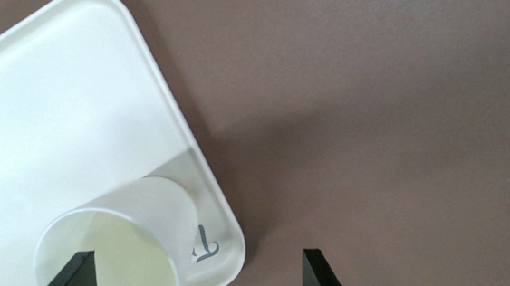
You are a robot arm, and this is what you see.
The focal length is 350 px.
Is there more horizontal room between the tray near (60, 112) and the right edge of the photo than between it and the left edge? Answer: Yes
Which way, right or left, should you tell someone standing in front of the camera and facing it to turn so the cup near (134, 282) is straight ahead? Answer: Right
